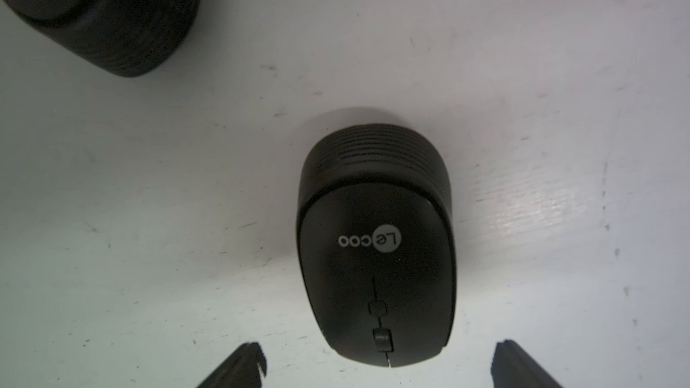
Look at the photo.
The small black plastic computer mouse at x=374, y=220 is located 0.04 metres from the end effector's fingertips.
